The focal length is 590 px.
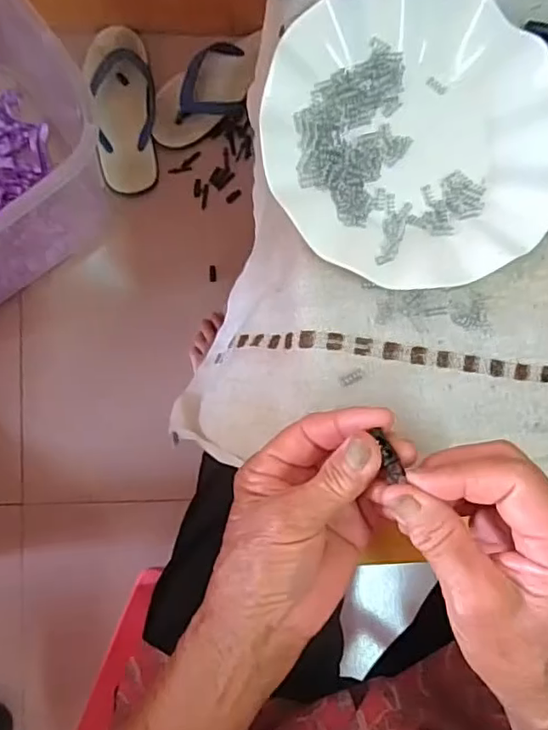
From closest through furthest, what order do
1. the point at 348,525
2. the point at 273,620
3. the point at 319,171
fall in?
the point at 273,620 → the point at 348,525 → the point at 319,171

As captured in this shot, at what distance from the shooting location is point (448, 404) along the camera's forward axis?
0.371 m

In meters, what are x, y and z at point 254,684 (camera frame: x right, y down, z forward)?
(-0.010, 0.161, 0.283)

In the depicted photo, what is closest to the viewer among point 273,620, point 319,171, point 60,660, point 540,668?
point 540,668

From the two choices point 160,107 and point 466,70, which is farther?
point 160,107

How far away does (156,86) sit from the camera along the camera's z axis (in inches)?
34.02

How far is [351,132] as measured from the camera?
378mm

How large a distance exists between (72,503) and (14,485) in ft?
0.274

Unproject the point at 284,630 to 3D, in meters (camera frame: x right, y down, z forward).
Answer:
(0.005, 0.133, 0.283)

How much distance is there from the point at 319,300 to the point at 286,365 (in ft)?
0.150

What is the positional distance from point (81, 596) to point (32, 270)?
47.0cm

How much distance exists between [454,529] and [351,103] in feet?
0.870

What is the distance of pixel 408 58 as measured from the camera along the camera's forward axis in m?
0.390

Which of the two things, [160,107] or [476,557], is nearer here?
[476,557]

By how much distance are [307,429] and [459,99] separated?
0.784 feet

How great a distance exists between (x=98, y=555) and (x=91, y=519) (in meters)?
0.055

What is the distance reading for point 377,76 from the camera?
15.10 inches

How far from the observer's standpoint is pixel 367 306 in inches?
14.73

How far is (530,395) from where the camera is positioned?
1.233ft

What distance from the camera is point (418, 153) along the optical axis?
38.5 cm

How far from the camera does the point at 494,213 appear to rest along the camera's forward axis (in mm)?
375

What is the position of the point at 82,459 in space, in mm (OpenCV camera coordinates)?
(-280, 140, 848)
